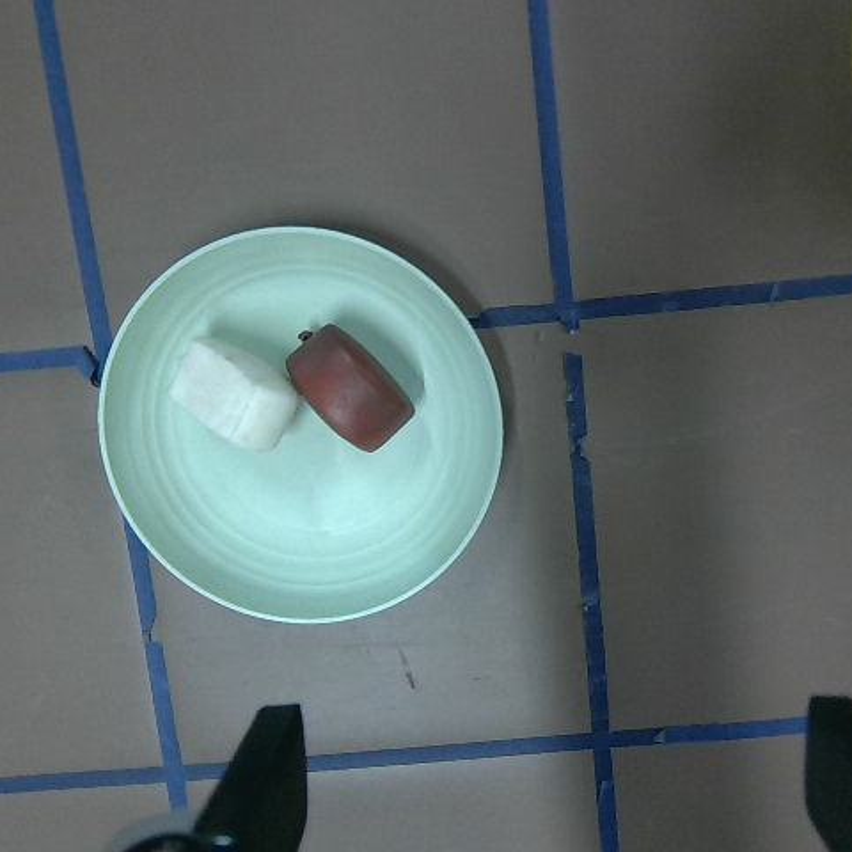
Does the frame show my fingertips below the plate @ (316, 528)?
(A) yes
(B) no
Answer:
A
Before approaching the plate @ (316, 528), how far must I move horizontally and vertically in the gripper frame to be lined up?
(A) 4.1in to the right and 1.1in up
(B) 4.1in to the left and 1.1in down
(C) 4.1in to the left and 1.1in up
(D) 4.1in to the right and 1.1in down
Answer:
B
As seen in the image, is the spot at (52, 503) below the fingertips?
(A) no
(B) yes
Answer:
A
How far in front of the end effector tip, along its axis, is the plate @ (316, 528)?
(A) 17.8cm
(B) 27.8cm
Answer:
B
